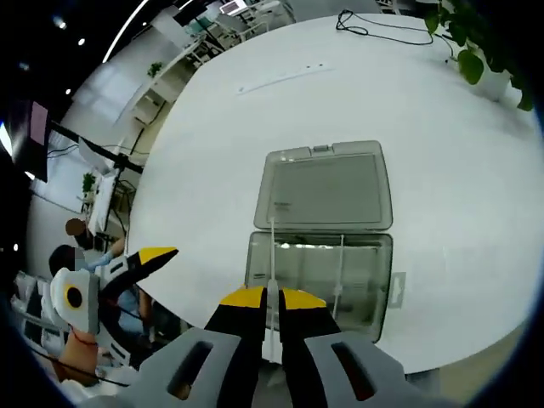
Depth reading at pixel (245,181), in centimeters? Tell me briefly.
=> Somewhere near 30.6cm.
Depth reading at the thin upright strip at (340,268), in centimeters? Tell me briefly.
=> Somewhere near 19.7cm.
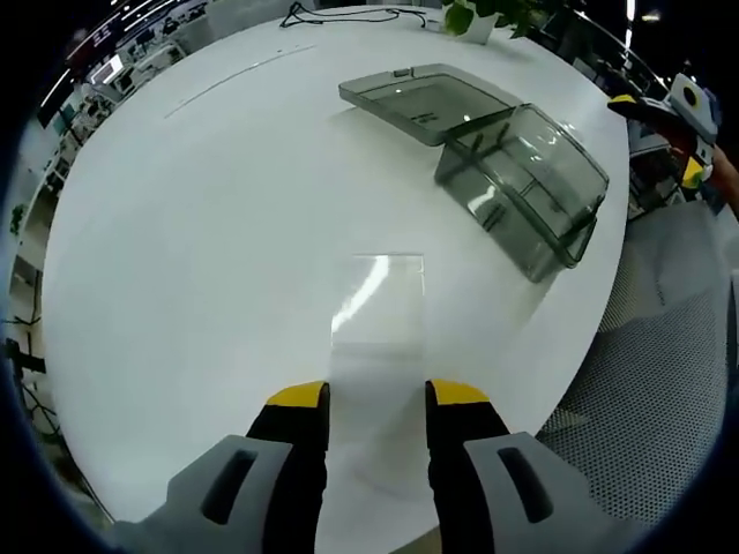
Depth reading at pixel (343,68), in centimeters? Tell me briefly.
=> Somewhere near 23.9cm.
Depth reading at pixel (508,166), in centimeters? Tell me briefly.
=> Somewhere near 18.7cm.
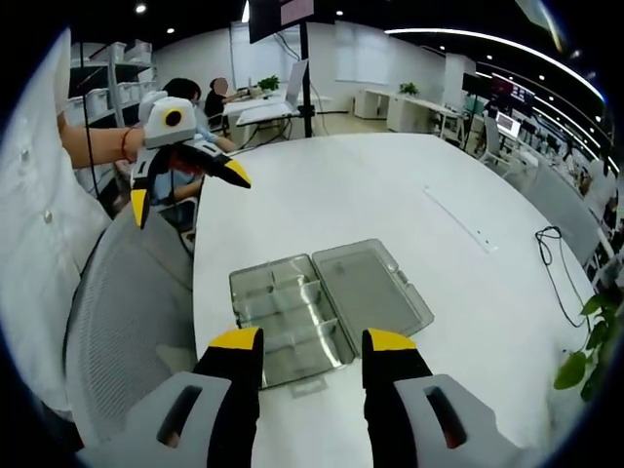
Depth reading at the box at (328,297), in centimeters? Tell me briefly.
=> Somewhere near 24.5cm.
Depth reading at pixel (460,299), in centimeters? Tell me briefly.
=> Somewhere near 26.4cm.
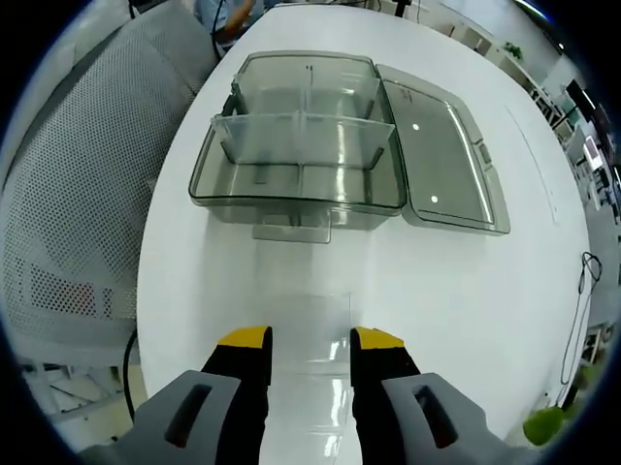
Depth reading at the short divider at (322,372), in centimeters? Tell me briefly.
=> Somewhere near 11.5cm.
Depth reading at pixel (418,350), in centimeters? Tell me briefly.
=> Somewhere near 11.9cm.
